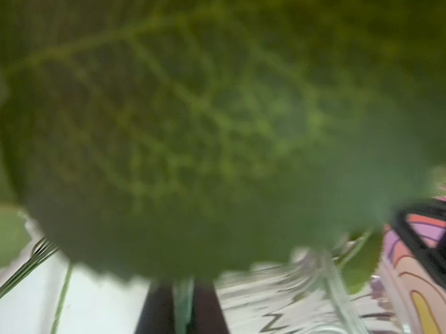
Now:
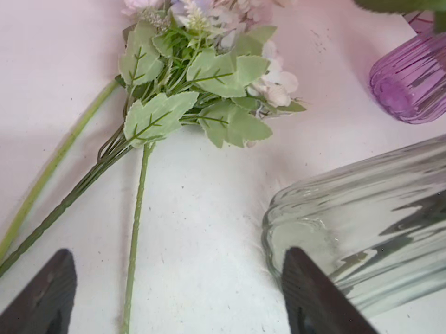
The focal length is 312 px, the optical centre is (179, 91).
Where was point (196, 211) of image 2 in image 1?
[109, 312]
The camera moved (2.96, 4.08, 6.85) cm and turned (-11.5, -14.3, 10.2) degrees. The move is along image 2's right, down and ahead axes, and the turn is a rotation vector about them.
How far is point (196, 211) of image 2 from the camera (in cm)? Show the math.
Match in image 1: (109, 312)
Lens distortion: small, but non-square pixels can throw off triangulation
Depth ≈ 27.5 cm
